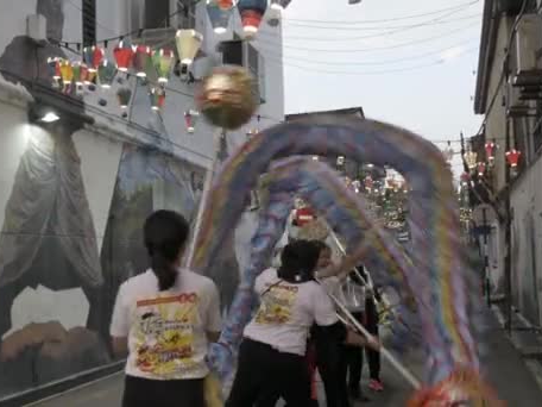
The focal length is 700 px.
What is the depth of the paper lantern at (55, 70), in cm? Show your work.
Edges: (54, 57), (55, 80)
Real size ~ 28.4 cm
Size in the image = sqrt((55 - 54)**2 + (80 - 57)**2) = 23 px
Depth = focal length * real size / size in the image = 700 * 28.4 / 23 = 864.3 cm
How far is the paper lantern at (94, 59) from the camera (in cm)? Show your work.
Edges: (96, 44), (96, 70)
Real size ~ 32.2 cm
Size in the image = 70 - 44 = 26 px
Depth = focal length * real size / size in the image = 700 * 32.2 / 26 = 866.9 cm
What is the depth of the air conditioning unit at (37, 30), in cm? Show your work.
Edges: (36, 13), (36, 42)
Real size ~ 35.2 cm
Size in the image = 42 - 13 = 29 px
Depth = focal length * real size / size in the image = 700 * 35.2 / 29 = 849.7 cm
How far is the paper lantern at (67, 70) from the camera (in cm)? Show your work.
Edges: (65, 59), (66, 84)
Real size ~ 30.1 cm
Size in the image = sqrt((66 - 65)**2 + (84 - 59)**2) = 25 px
Depth = focal length * real size / size in the image = 700 * 30.1 / 25 = 842.8 cm
